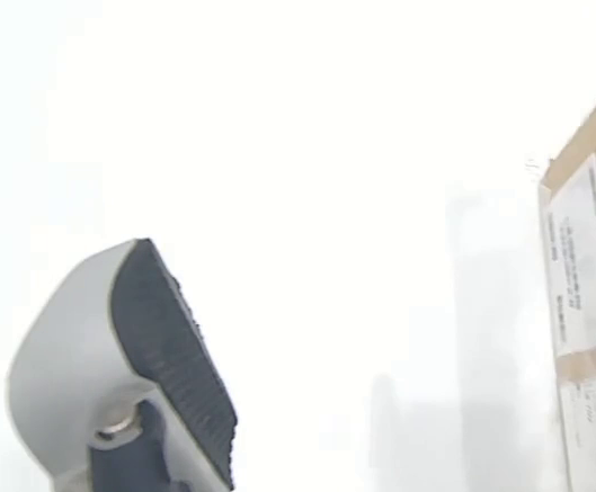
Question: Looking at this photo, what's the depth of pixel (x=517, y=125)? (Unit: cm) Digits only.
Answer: 37.1

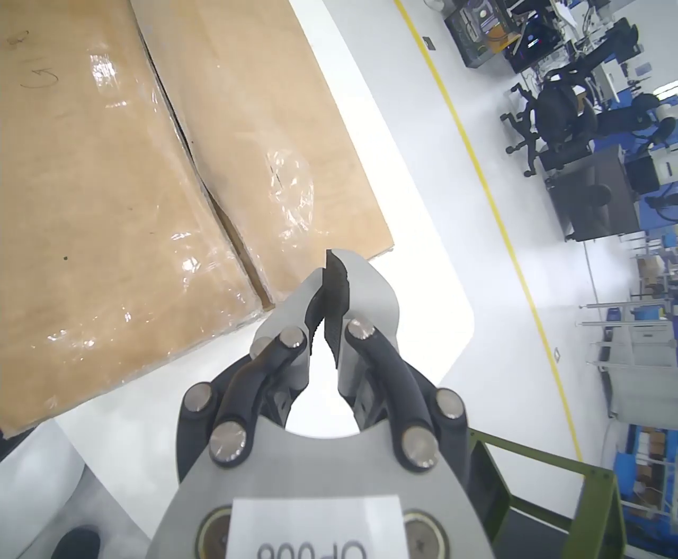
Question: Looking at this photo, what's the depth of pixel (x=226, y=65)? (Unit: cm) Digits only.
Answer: 15.8

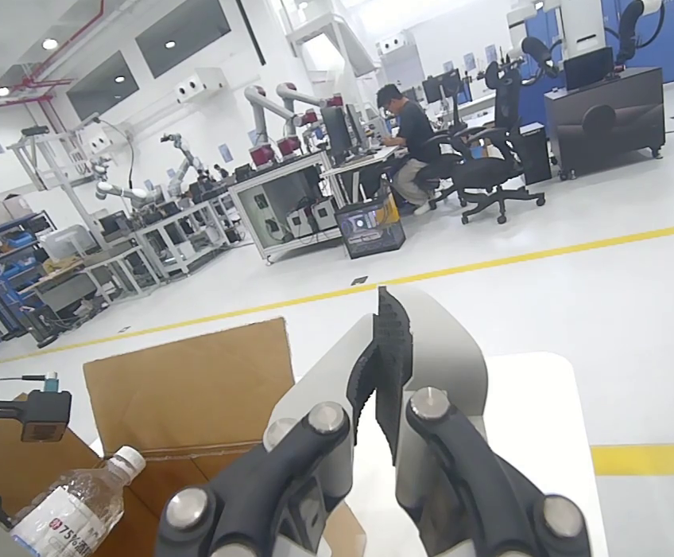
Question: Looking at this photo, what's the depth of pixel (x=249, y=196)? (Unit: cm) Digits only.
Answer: 400.6

